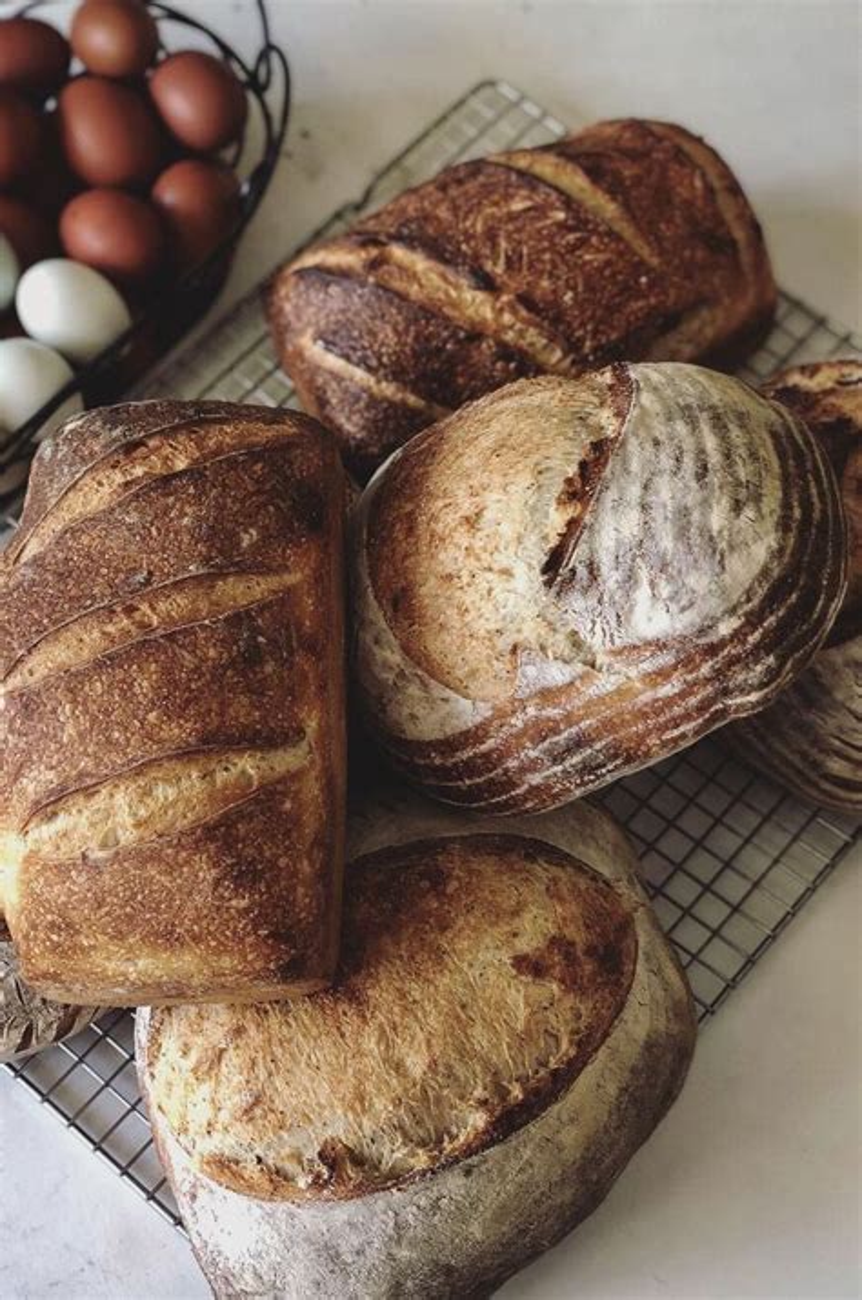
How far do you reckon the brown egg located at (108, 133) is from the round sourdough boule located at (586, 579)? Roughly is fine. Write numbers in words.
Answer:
thirty-seven centimetres
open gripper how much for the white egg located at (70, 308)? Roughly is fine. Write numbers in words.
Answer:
four centimetres
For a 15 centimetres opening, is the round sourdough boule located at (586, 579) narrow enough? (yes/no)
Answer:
no
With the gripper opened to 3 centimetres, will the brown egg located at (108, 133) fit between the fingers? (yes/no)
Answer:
no
